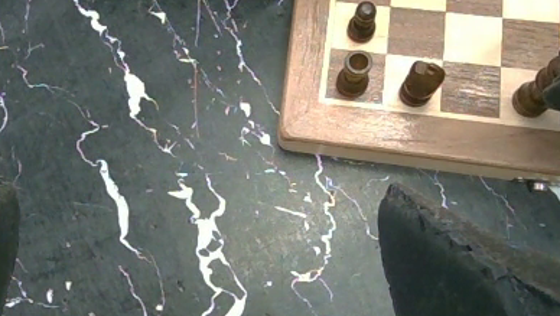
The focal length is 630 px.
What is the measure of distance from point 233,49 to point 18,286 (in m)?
0.187

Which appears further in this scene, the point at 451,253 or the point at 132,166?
the point at 132,166

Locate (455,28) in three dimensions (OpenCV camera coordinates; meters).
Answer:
(0.096, -0.073, 0.356)

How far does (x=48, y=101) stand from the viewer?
1.215ft

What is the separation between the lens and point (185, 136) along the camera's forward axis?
36.6cm

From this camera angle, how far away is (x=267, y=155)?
363 mm

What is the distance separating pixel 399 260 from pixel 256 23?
0.271 metres

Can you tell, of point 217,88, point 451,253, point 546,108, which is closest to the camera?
point 451,253

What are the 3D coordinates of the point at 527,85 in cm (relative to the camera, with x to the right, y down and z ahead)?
(12.6, -3.8, 33.4)

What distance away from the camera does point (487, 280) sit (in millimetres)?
97

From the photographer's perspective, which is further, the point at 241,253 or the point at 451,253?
the point at 241,253

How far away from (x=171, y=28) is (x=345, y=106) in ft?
0.402

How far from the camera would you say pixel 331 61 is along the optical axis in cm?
35.1

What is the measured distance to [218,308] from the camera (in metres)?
0.341

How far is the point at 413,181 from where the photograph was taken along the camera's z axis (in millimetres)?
360

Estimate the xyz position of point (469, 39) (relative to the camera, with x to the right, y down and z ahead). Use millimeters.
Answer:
(104, -66, 355)

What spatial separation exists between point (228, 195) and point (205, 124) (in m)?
0.045

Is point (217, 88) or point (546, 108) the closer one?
point (546, 108)

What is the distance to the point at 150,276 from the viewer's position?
0.345 meters

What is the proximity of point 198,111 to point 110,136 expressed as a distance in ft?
0.179

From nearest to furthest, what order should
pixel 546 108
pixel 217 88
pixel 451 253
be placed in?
pixel 451 253, pixel 546 108, pixel 217 88

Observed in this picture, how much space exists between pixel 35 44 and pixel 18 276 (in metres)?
0.145

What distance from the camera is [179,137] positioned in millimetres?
365
